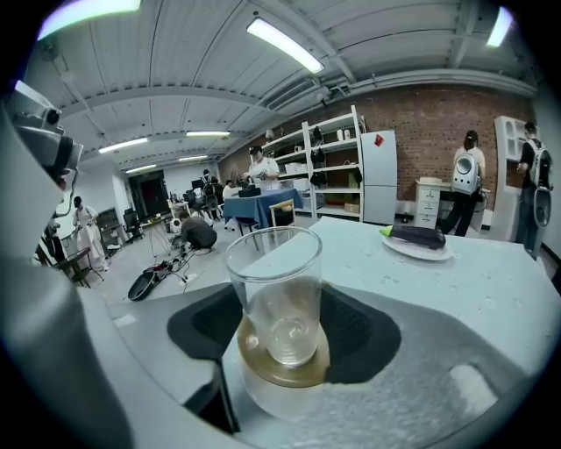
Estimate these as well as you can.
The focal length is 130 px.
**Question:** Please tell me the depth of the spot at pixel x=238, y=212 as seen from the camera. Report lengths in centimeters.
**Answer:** 149.7 cm

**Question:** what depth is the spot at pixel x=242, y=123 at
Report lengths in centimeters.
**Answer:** 345.9 cm

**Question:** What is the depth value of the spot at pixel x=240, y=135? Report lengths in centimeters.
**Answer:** 411.4 cm

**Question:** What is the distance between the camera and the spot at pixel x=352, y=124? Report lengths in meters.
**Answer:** 2.013 m

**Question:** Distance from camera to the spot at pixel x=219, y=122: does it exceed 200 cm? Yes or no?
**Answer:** yes

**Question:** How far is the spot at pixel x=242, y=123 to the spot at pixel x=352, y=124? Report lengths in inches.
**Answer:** 123.1 in

